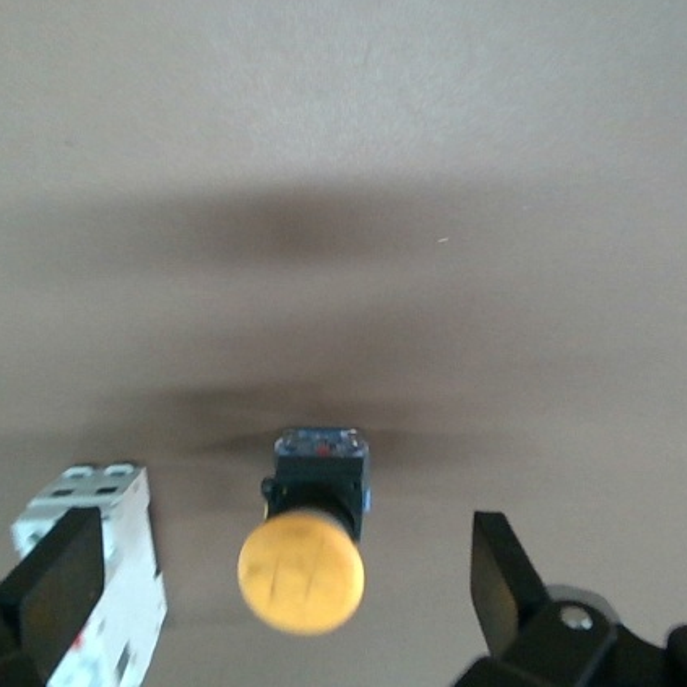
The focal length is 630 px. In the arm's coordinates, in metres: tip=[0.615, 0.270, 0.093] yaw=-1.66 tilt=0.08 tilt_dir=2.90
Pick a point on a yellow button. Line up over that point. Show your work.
Yellow button: at (301, 567)
Where the gripper would land: (309, 401)
Gap right in the image ≈ 0.001 m
Gap up in the image ≈ -0.023 m
Image right, in the arm's axes = (cos(yaw), sin(yaw)) = (cos(-1.66), sin(-1.66)) = (-0.089, -0.996)
Image up, in the arm's axes = (-sin(yaw), cos(yaw)) = (0.996, -0.089)
Move = gap right · image right + gap up · image up = 0.001 · (-0.089, -0.996) + (-0.023) · (0.996, -0.089) = (-0.023, 0.001) m
Goal = tip + move = (0.615, 0.270) + (-0.023, 0.001) = (0.592, 0.271) m
Length of the move = √((-0.023)² + 0.001²) = 0.023 m
Already lined up (within 0.02 m)? 0.023 ≥ 0.02, so no
